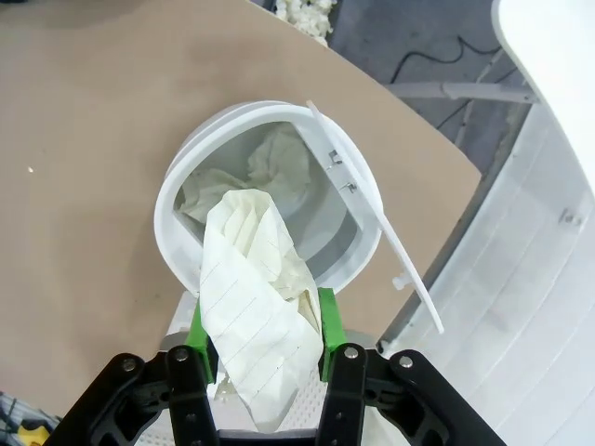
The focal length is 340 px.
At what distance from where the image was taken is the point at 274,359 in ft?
0.35

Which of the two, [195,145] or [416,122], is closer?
[195,145]

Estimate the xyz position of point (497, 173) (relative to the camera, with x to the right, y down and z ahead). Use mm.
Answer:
(1002, -292, 1477)

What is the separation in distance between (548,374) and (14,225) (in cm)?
149.4

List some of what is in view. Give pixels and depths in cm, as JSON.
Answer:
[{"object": "open white round bin", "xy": [176, 191], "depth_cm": 17.7}]

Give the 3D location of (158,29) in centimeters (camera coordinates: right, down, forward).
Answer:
(-12.2, -17.8, 24.4)

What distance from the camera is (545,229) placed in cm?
116.2

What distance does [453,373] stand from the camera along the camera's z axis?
1284 millimetres

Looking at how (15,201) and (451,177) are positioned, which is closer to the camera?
(15,201)

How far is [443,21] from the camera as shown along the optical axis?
115.2 centimetres

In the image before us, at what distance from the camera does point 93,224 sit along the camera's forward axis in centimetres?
29.3

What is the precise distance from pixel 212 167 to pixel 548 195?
148.4 centimetres

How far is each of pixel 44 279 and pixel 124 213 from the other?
130 mm

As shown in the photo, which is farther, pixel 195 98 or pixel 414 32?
pixel 414 32

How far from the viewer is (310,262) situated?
262 mm

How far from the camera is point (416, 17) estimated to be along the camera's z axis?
111.9 cm

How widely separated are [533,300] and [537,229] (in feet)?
1.03

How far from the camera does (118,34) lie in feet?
0.77
